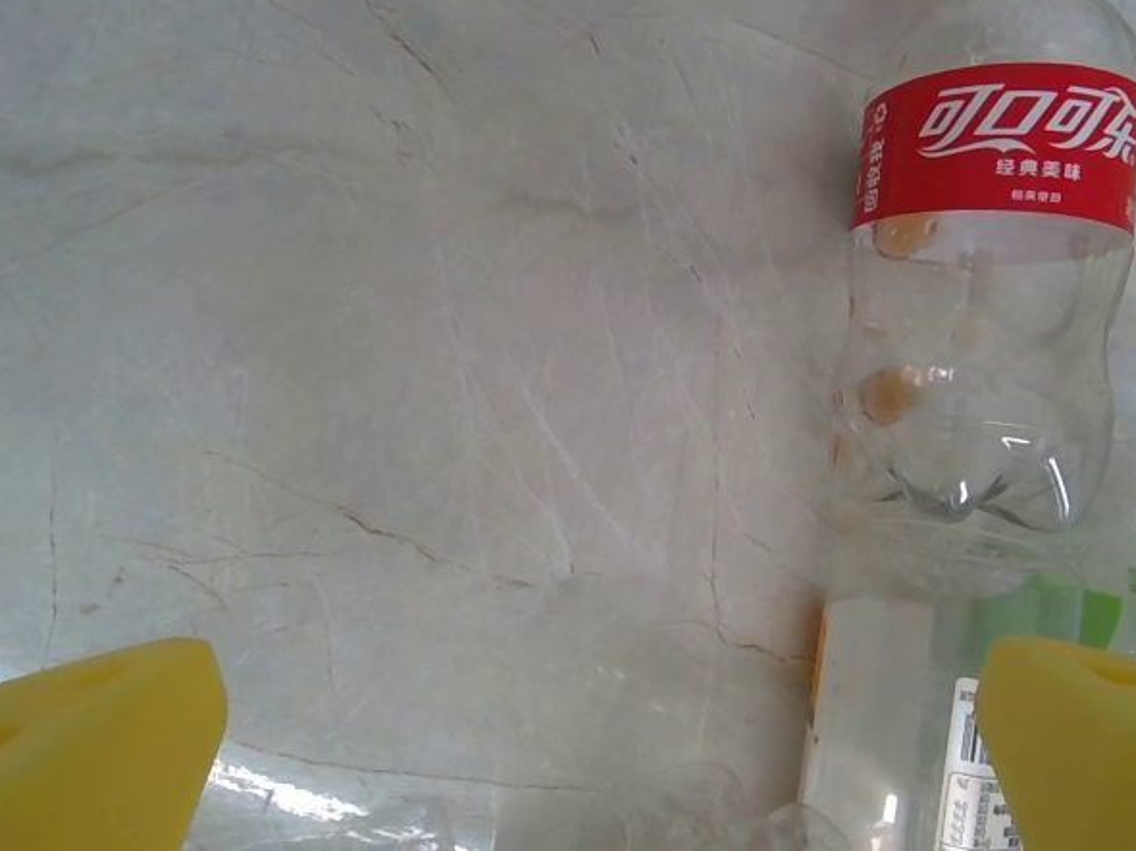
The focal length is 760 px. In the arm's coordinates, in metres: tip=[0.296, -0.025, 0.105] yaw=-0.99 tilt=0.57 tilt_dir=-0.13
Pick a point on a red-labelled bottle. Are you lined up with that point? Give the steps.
Red-labelled bottle: at (990, 293)
Spot straight below the gripper: (449, 534)
Error right in the image: about 0.108 m
Error up in the image: about 0.053 m
Image right, in the arm's axes = (cos(yaw), sin(yaw)) = (cos(-0.99), sin(-0.99)) = (0.549, -0.836)
Image up, in the arm's axes = (-sin(yaw), cos(yaw)) = (0.836, 0.549)
Move = error right * image right + error up * image up = 0.108 * (0.549, -0.836) + 0.053 * (0.836, 0.549) = (0.104, -0.061) m
New position = tip + move = (0.296, -0.025) + (0.104, -0.061) = (0.400, -0.086) m
Distance to move = sqrt(0.104^2 + (-0.061)^2) = 0.121 m
Lined up (within 0.02 m)? 0.121 >= 0.02, so no
